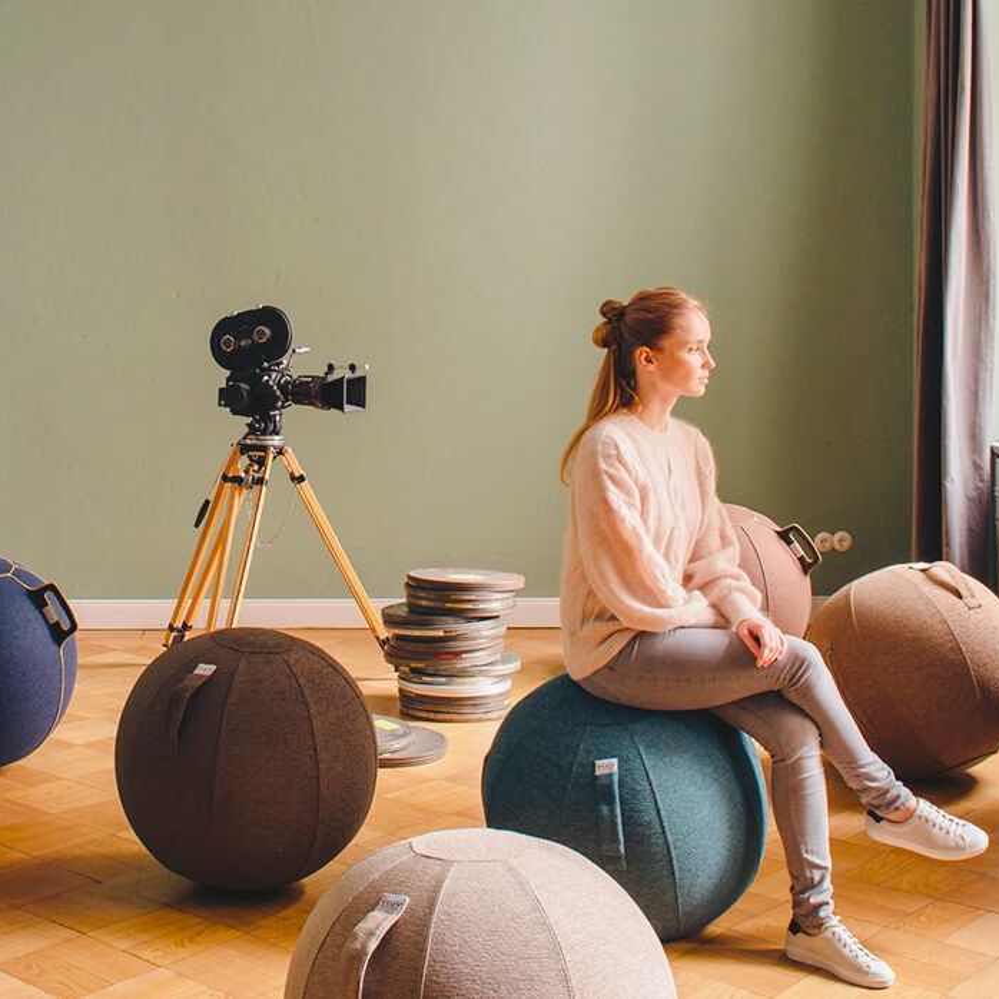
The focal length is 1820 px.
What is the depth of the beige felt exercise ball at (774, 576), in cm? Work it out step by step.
Edges: (735, 504), (803, 635)
True size ≈ 35.5 cm
Apparent size = √((803 − 735)² + (635 − 504)²) = 148 px
Distance from the camera = focal length × true size ÷ apparent size = 1820 × 35.5 ÷ 148 = 436.6 cm
